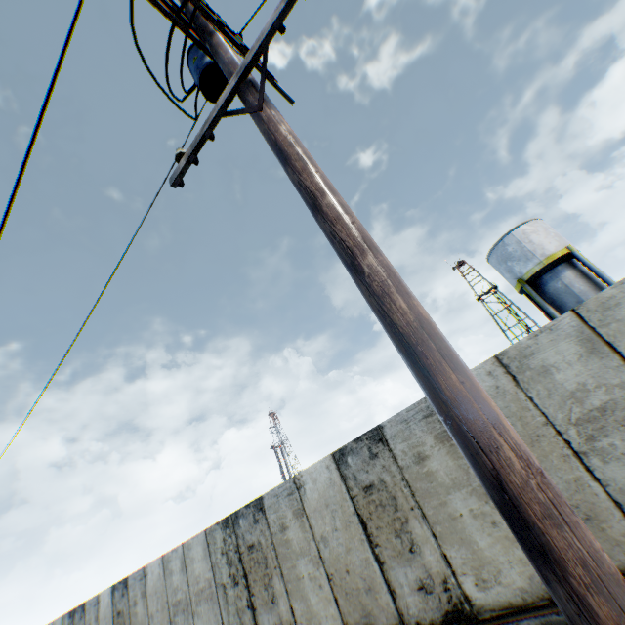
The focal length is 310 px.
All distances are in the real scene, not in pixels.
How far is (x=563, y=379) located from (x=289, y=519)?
234 inches

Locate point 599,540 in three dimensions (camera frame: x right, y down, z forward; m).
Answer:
(3.58, 2.85, 3.90)

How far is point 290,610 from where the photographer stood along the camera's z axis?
642 cm

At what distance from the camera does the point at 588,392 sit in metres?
4.21

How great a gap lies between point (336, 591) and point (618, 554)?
4524 mm

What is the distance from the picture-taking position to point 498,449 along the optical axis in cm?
110

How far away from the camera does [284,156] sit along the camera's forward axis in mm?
2148

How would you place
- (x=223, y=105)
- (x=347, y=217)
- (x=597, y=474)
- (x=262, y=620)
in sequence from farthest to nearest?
(x=262, y=620)
(x=597, y=474)
(x=223, y=105)
(x=347, y=217)

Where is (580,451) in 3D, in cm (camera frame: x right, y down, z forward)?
(357, 185, 416)

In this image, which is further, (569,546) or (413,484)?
(413,484)

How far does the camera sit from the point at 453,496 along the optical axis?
4.98 m

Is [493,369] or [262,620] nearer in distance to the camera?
[493,369]

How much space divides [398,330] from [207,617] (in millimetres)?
10396

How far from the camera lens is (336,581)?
593 cm

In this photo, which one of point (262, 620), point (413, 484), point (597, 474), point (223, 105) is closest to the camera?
point (223, 105)

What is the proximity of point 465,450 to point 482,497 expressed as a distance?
4679 millimetres

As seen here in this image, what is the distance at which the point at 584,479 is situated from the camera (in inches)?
161

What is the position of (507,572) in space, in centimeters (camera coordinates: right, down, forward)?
(274, 366, 439)

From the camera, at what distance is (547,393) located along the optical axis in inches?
177

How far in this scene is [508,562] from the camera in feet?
14.5

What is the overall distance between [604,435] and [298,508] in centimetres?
558

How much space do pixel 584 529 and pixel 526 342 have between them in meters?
4.48

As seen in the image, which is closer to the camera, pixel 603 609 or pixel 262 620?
pixel 603 609
